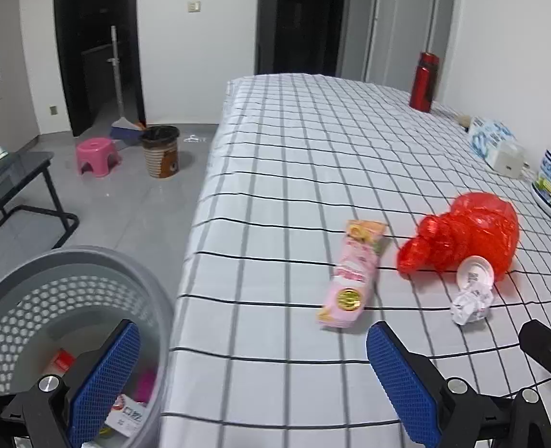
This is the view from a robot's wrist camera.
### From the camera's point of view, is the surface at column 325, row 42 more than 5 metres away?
No

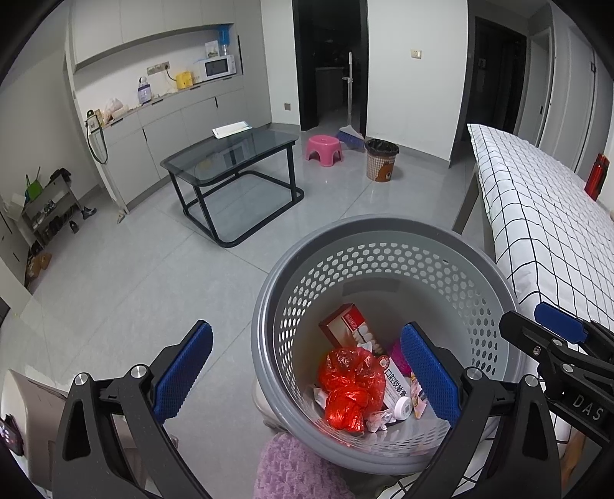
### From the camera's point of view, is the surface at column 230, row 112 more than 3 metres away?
No

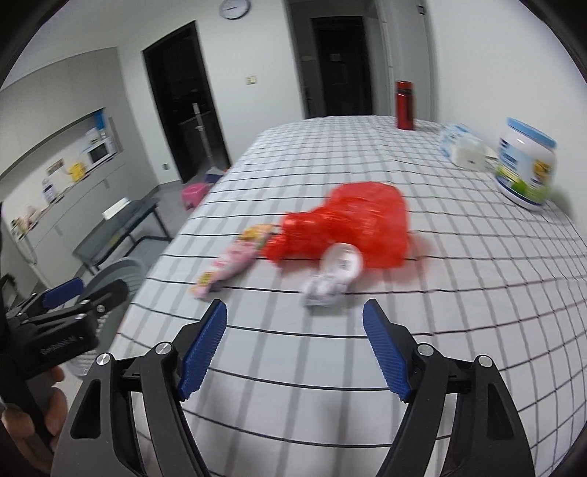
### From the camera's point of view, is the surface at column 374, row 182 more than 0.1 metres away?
Yes

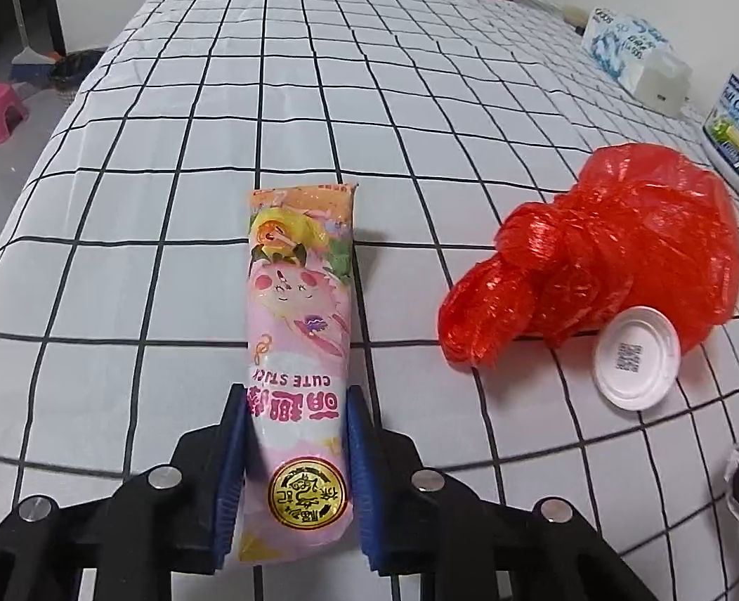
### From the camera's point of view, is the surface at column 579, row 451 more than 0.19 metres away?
No

